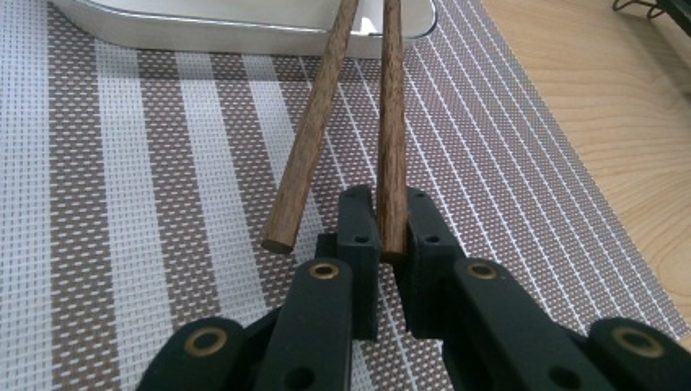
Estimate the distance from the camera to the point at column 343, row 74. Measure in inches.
The camera is 6 inches from the point at column 343, row 74.
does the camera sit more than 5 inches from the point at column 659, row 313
yes
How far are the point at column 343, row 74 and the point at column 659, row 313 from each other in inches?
Close to 7 inches.
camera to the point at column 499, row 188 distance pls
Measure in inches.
About 6 inches from the camera.
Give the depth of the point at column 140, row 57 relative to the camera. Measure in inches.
I'd say 5 inches.
